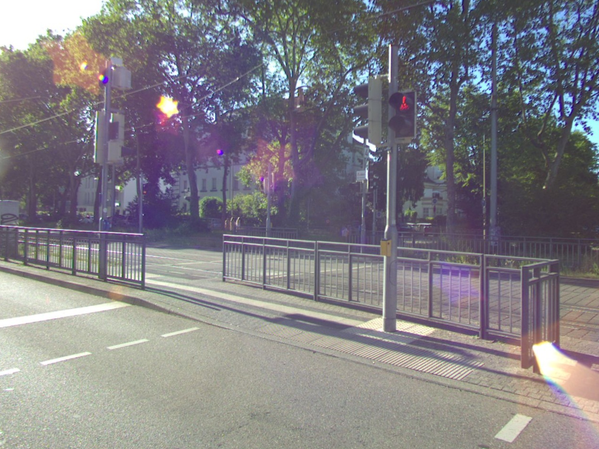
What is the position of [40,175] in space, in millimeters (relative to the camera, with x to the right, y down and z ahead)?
(-30737, -5717, 56191)

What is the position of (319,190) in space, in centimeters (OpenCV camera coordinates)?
(208, -351, 4941)

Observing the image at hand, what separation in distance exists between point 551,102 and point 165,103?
103ft

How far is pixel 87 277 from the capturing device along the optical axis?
9809 millimetres

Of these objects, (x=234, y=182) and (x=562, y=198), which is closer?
(x=562, y=198)

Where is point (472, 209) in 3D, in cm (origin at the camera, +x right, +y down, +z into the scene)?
(1603, -139, 4368)

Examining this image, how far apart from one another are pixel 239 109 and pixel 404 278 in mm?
34334

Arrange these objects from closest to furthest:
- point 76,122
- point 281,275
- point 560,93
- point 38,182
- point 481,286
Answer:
point 481,286 → point 281,275 → point 560,93 → point 76,122 → point 38,182

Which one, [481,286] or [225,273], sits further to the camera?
[225,273]

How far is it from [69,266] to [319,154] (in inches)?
909

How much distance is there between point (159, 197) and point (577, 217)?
33.8 m

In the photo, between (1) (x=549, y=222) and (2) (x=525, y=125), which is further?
(2) (x=525, y=125)

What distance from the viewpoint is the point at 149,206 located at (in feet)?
140

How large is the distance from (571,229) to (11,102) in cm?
4237

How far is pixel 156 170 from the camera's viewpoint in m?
47.3

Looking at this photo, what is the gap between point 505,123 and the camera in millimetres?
23801

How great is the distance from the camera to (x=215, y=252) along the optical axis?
62.7ft

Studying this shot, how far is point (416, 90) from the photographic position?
216 inches

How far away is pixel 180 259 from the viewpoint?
15460 millimetres

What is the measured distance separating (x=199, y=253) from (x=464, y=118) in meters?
18.5

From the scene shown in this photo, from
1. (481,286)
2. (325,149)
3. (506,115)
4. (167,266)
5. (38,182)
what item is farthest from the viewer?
(38,182)

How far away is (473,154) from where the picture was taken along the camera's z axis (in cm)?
4582

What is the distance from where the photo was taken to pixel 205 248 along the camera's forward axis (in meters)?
20.6
